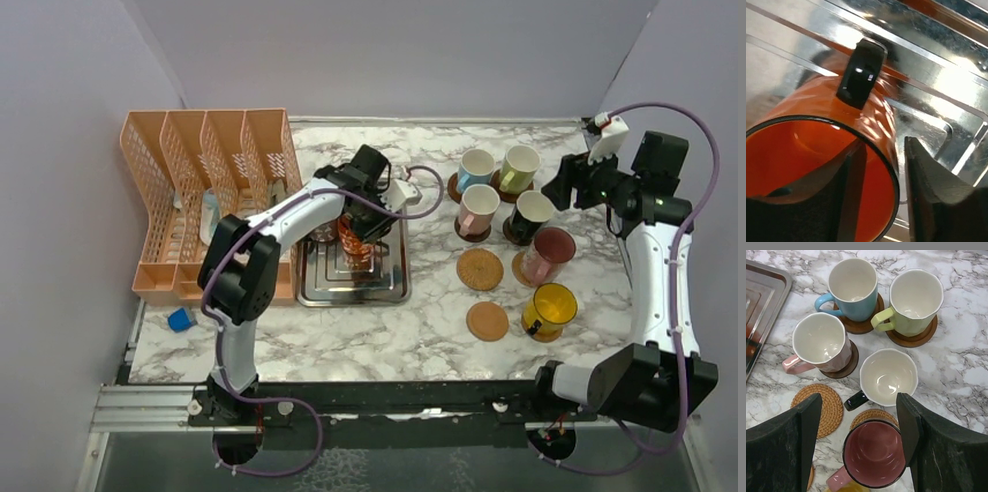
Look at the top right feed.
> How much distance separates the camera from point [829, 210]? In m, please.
~0.072 meters
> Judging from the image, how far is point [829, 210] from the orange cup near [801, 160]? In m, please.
~0.131 meters
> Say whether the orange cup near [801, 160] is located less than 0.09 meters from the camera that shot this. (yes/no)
No
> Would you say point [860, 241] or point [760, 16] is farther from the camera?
Point [760, 16]
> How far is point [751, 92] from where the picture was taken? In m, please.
~0.211 meters
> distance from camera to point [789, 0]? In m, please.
~0.179 meters
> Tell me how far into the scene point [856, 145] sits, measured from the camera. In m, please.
~0.127 meters
